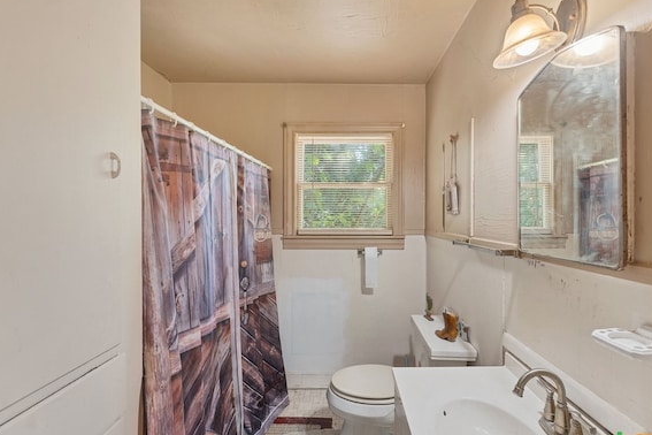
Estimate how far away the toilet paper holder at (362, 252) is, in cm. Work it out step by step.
Endpoints: (357, 252), (383, 253)
True span ≈ 21.2 cm
Apparent span = √((383 − 357)² + (253 − 252)²) = 26 px
Focal length ≈ 300 px
Distance from the camera = focal length × true span / apparent span = 300 × 21.2 / 26 = 244.6 cm
